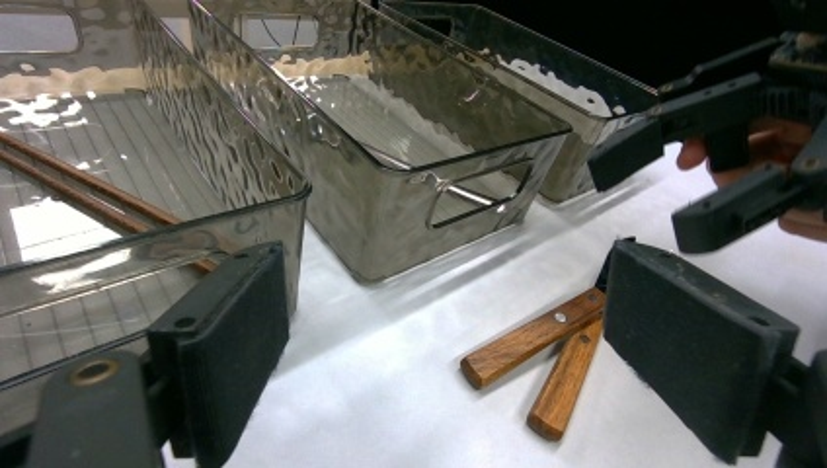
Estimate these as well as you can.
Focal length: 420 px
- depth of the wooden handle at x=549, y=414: 0.187 m
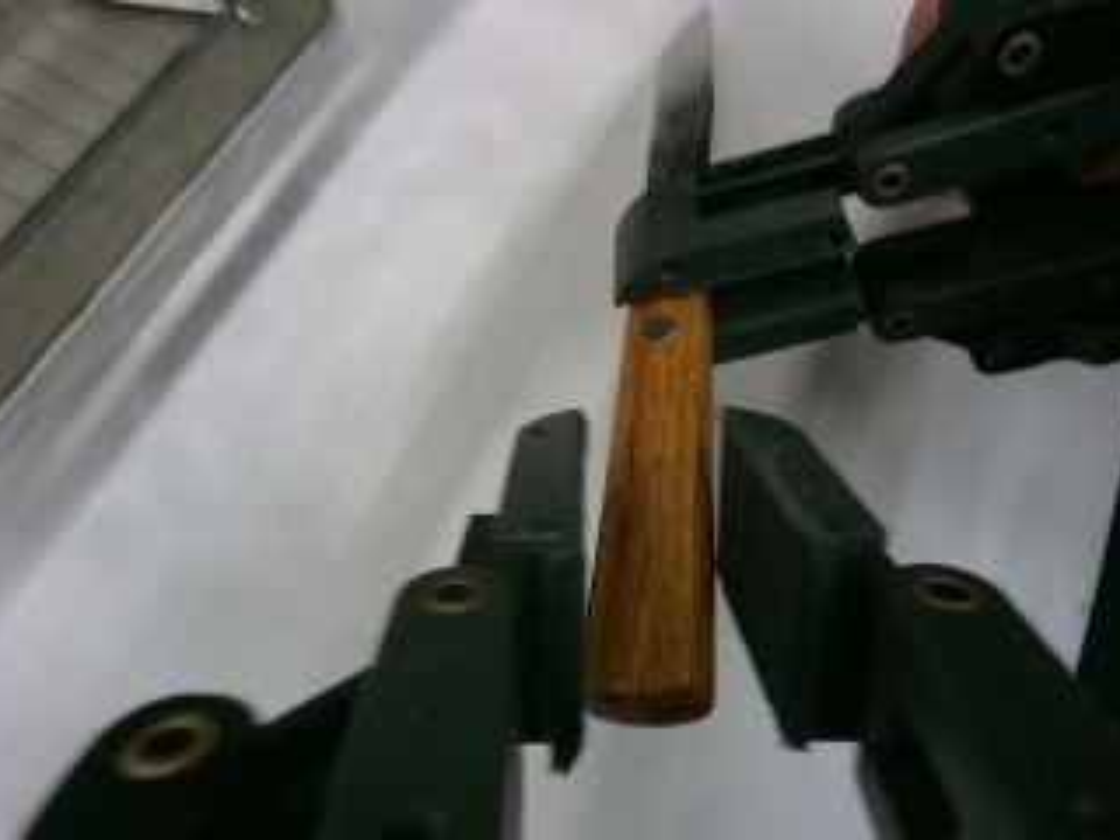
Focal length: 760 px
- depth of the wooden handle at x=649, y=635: 0.083 m
